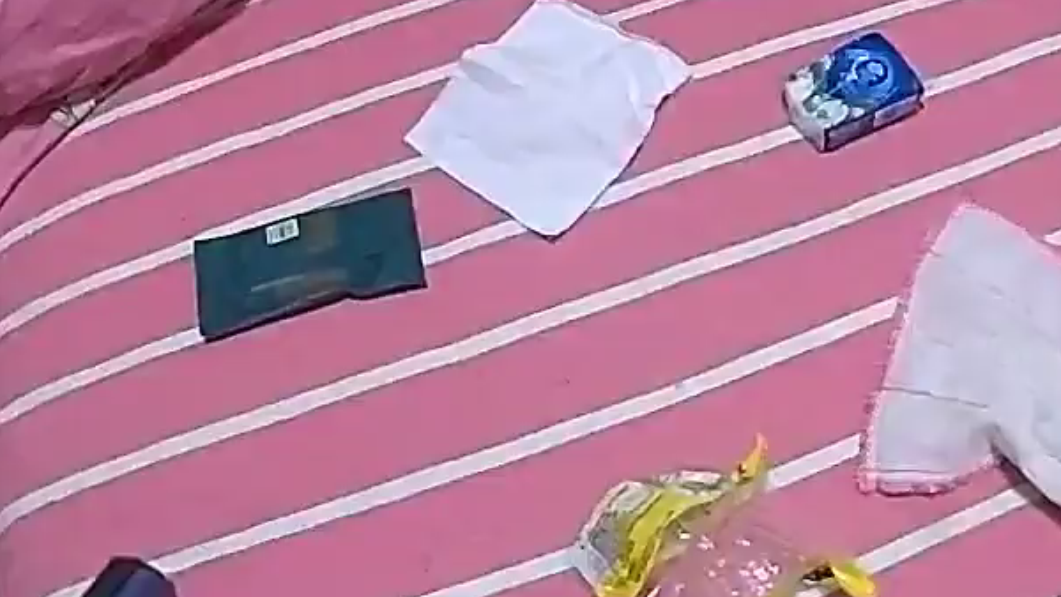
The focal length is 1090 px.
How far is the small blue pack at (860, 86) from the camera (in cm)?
68.5
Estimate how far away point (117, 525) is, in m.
0.558
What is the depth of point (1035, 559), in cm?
52.6
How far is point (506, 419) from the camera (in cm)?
58.4
